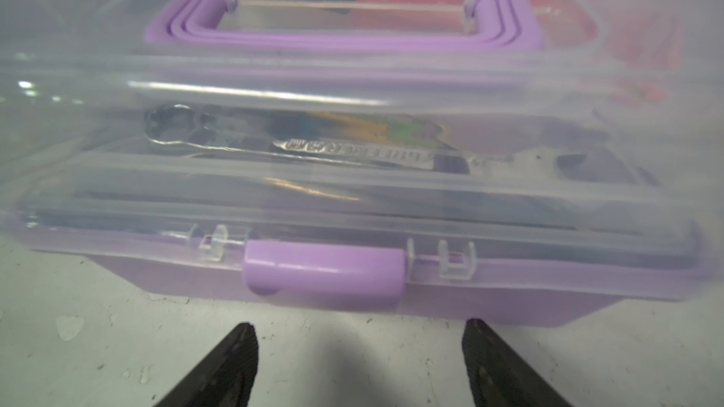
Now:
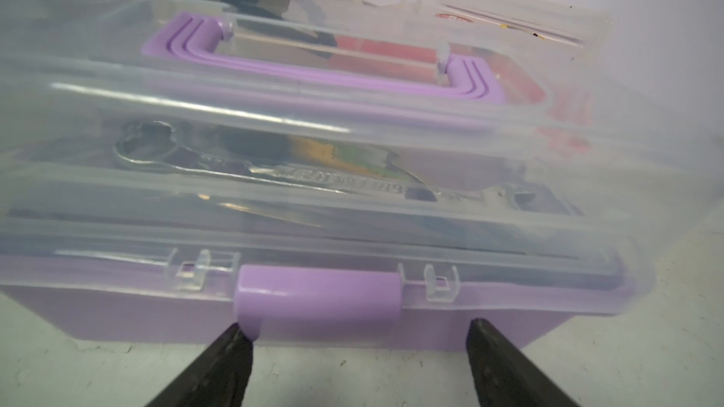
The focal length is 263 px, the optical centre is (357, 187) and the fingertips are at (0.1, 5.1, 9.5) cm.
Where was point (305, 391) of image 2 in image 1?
[334, 343]
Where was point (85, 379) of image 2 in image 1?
[157, 323]
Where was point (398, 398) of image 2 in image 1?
[422, 355]
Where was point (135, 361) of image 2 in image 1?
[193, 311]
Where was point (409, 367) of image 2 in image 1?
[434, 327]
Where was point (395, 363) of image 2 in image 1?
[421, 324]
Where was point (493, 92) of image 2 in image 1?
[526, 35]
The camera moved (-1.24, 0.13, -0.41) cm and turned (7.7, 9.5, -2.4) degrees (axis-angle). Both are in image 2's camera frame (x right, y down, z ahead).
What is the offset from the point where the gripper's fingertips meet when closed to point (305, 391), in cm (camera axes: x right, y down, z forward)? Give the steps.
In image 1: (334, 343)
Lens distortion: small
Corrected for the turn = (334, 343) rotated by (-7.7, -9.5, 2.4) degrees = (276, 399)
Parallax in x = 276 - 305 = -29 px
Pixels from centre = 276 - 357 = -81 px
Depth = (focal length · move right - pixels from centre · move ahead) / parallax = (263 · (-1.24) - (-81) · (-0.41)) / (-29) = (-326.12 - 33.21) / (-29) = -359.33 / (-29) = 12.4 cm
Right of the camera ≈ -2.5 cm
Down from the camera ≈ 9.0 cm
Offset = (right, down, depth) - fingertips = (-2.5, 9.0, 12.4) - (0.1, 5.1, 9.5) = (-2.6, 3.9, 2.9) cm
Would the fingertips close on that exact spot? no
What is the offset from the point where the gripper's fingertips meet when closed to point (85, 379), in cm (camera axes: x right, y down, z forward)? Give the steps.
In image 1: (157, 323)
Lens distortion: small
Corrected for the turn = (157, 323) rotated by (-7.7, -9.5, 2.4) degrees = (44, 389)
Parallax in x = 44 - 85 = -41 px
Pixels from centre = 44 - 357 = -313 px
Depth = (focal length · move right - pixels from centre · move ahead) / parallax = (263 · (-1.24) - (-313) · (-0.41)) / (-41) = (-326.12 - 128.33) / (-41) = -454.45 / (-41) = 11.1 cm
Right of the camera ≈ -11.5 cm
Down from the camera ≈ 7.6 cm
Offset = (right, down, depth) - fingertips = (-11.5, 7.6, 11.1) - (0.1, 5.1, 9.5) = (-11.6, 2.5, 1.6) cm
Would the fingertips close on that exact spot? no
